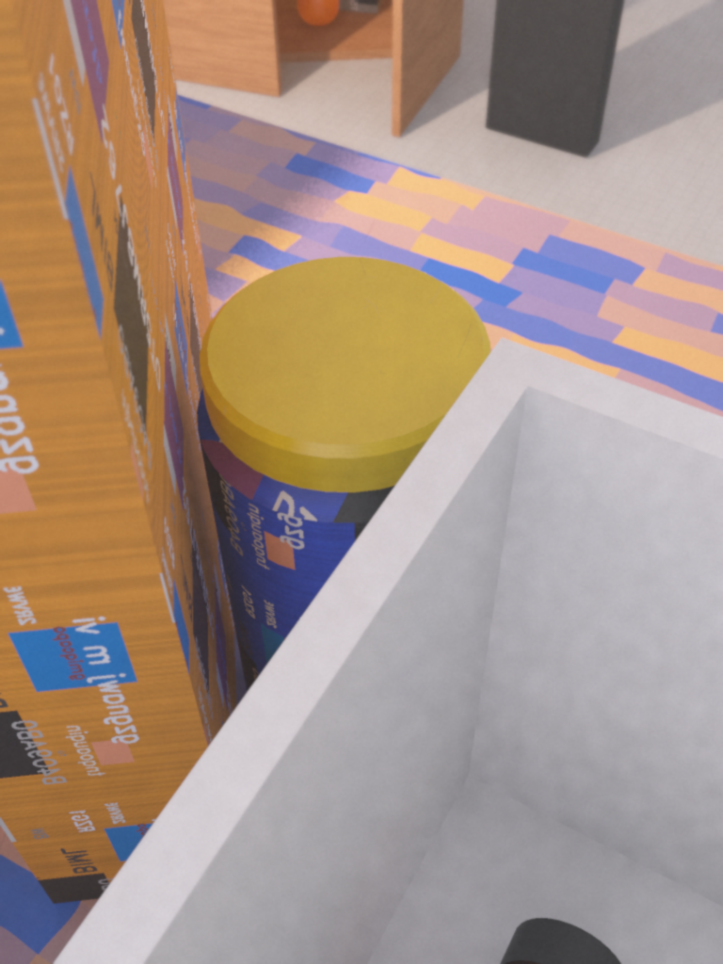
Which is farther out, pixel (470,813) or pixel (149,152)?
pixel (470,813)
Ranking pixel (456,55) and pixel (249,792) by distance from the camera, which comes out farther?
pixel (456,55)
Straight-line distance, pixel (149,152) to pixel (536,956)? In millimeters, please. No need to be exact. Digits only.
207
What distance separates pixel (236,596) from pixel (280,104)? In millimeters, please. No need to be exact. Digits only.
1618
